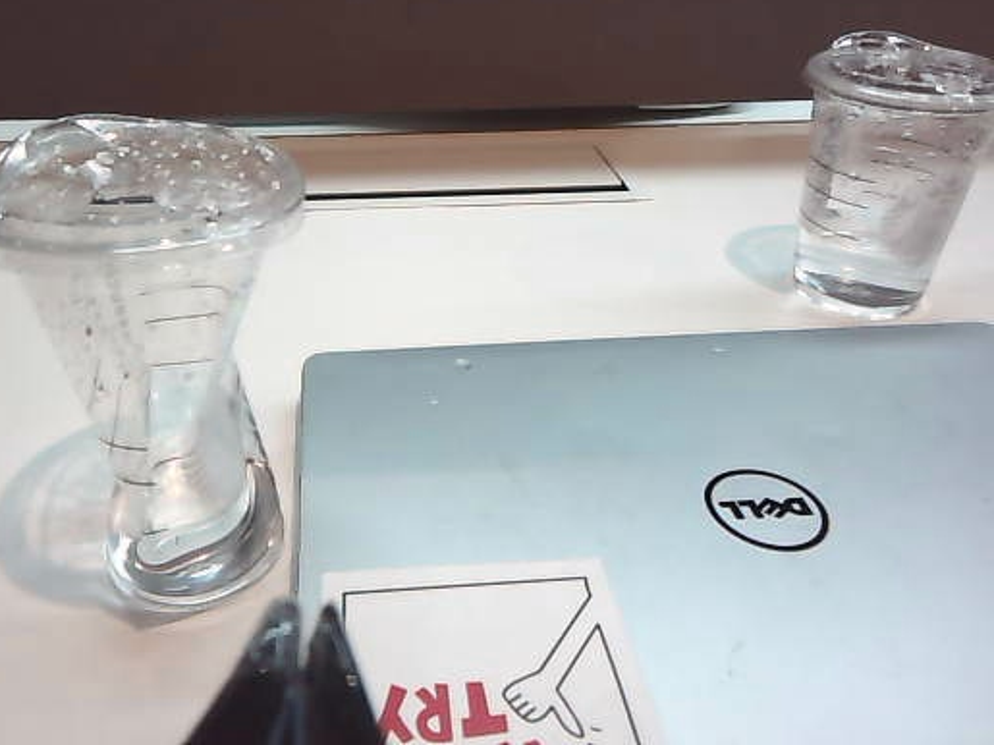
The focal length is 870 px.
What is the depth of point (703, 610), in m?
0.27
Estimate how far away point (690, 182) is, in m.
0.64
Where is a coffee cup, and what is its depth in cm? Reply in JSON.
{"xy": [145, 358], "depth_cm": 24.2}
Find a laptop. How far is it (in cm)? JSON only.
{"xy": [668, 496], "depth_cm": 31.6}
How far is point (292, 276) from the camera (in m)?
0.51
